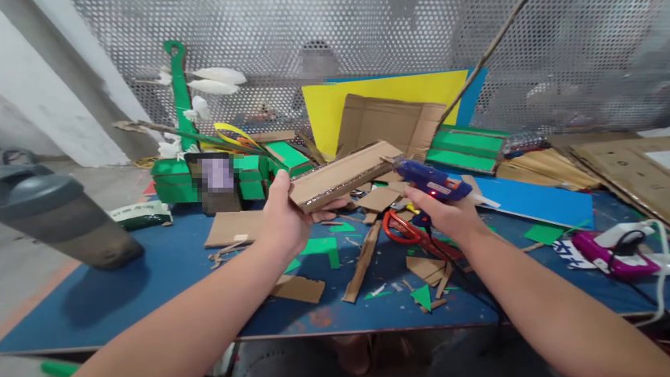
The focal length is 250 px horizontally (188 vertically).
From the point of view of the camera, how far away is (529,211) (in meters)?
0.472

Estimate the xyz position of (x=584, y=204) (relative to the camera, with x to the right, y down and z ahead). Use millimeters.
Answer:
(511, 43, 488)

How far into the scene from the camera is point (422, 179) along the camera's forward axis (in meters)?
0.311

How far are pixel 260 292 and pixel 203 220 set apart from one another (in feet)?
0.981

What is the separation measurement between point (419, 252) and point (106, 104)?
107.42 inches

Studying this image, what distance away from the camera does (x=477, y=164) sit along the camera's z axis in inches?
23.14

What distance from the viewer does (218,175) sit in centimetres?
49.9

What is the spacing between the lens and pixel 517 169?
627 mm

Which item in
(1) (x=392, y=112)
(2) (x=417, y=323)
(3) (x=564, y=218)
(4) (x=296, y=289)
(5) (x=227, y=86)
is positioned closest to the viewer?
(2) (x=417, y=323)

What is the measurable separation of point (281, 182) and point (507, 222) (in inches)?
17.47

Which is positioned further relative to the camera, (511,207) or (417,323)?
(511,207)

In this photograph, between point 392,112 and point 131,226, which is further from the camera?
point 392,112

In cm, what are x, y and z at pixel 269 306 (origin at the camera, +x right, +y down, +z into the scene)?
(-8.8, 21.3, 33.0)

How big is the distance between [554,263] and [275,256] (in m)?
0.437

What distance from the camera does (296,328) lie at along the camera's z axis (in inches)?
11.95

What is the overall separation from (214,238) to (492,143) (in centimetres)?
63.4

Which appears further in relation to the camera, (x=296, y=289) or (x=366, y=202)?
(x=366, y=202)

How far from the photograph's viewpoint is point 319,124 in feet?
2.175

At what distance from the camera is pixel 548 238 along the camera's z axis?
16.66 inches

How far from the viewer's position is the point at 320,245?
1.415ft

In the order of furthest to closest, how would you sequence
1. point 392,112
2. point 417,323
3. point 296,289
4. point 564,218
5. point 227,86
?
point 392,112 > point 227,86 > point 564,218 > point 296,289 > point 417,323

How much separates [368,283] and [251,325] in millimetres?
170

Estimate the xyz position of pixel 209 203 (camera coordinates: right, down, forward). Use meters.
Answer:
(-0.245, 0.041, 0.511)
